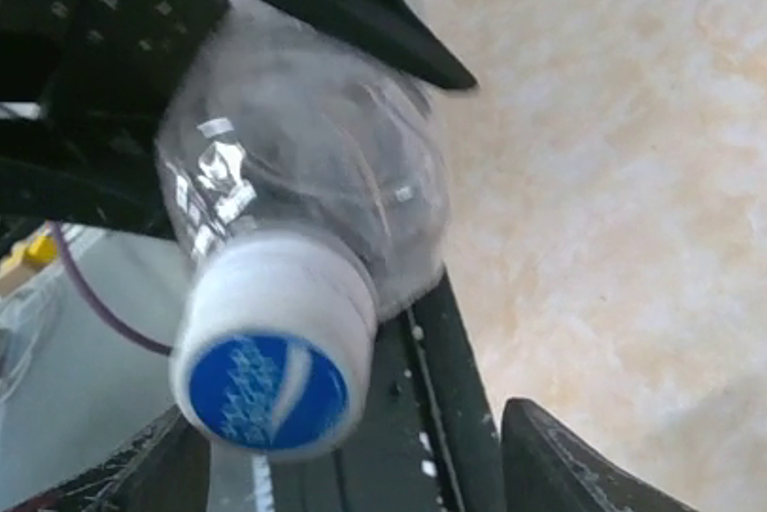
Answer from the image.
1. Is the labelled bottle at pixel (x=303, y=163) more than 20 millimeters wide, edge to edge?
yes
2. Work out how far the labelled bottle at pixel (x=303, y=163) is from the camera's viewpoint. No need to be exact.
0.15 meters
